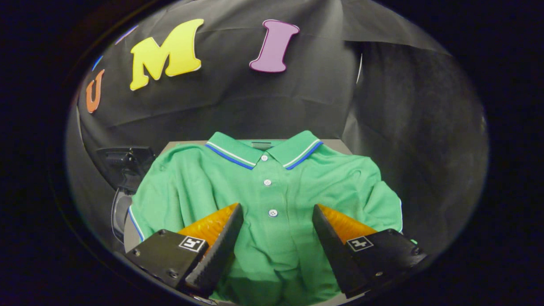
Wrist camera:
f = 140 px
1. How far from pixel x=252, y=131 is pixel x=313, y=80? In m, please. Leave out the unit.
0.379
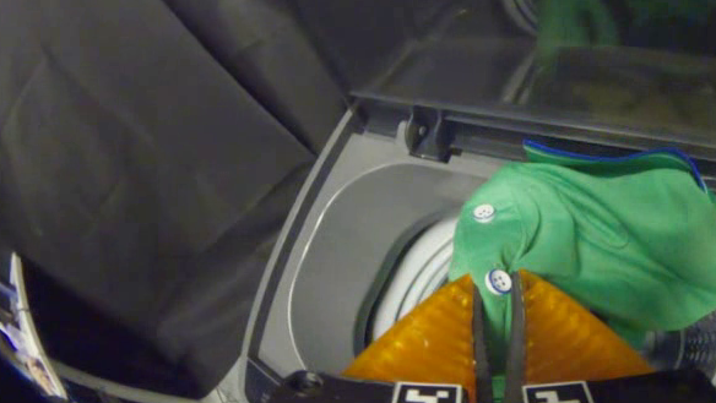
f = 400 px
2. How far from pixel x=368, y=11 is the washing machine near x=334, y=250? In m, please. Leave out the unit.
0.177
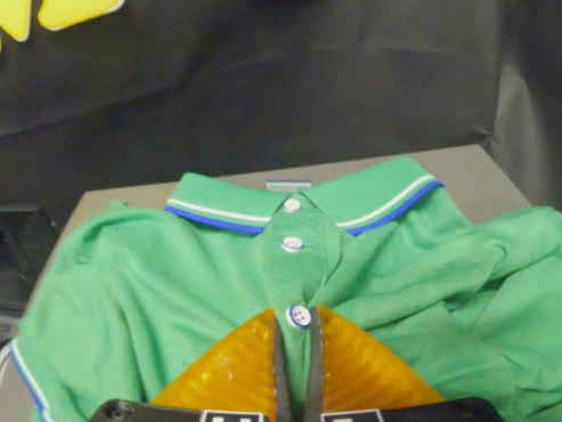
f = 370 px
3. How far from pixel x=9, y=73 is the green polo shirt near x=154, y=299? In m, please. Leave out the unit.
0.624
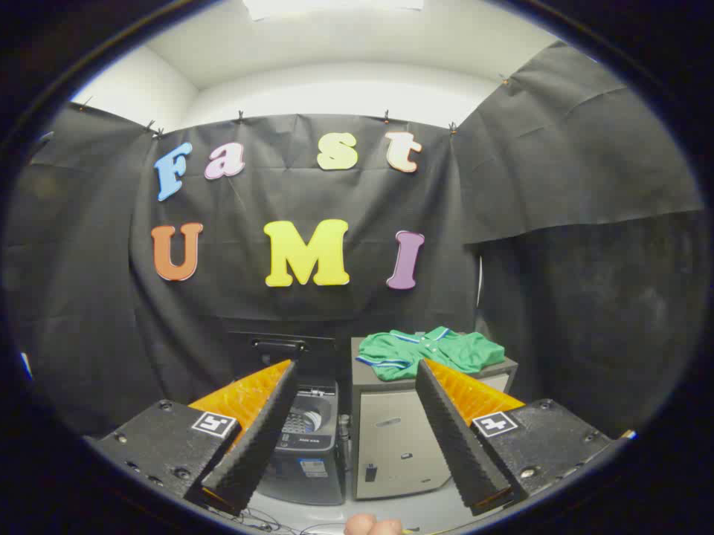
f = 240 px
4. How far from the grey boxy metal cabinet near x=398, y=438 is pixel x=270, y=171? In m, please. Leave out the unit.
1.265
